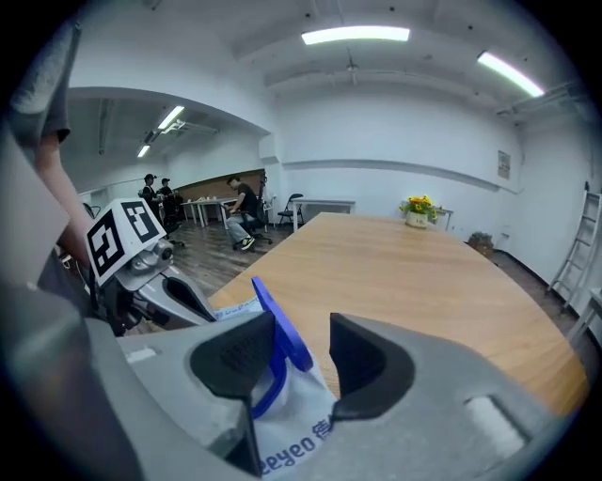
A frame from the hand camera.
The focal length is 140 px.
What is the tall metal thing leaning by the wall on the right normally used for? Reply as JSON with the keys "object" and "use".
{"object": "ladder", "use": "climbing up to reach high places"}
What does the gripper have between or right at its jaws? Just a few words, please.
A blue plastic flap or lid
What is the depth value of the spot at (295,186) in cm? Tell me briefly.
300 cm from the camera.
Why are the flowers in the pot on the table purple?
The flowers in the pot are actually yellow, not purple.
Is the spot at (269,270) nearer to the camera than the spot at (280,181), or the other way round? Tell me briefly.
It looks like the spot at (269,270) is nearer.
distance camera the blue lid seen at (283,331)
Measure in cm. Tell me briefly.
The depth is 9 cm.
